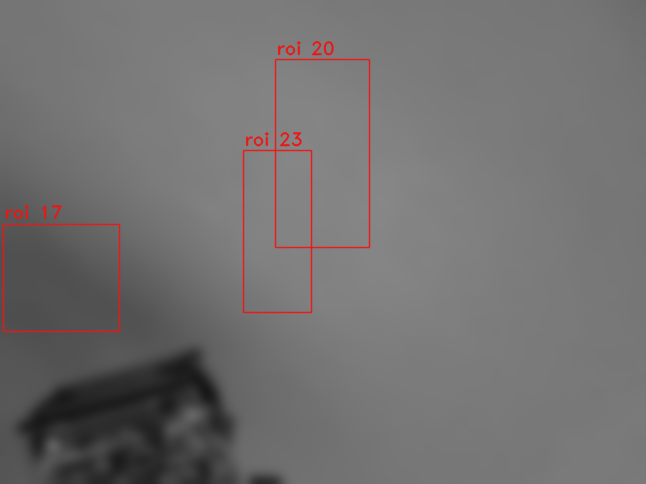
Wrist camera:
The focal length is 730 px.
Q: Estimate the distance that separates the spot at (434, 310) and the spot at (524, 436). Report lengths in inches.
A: 4.0
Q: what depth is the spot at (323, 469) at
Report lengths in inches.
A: 18.1
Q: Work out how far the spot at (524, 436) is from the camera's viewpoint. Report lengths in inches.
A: 18.8
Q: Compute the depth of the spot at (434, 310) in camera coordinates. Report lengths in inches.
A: 18.2
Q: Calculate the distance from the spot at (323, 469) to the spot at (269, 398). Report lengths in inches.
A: 2.3
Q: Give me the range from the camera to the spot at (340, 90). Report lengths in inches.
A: 17.5
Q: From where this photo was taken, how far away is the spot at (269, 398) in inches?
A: 17.7
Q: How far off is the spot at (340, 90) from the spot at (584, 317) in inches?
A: 8.2
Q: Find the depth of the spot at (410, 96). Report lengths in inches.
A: 17.7
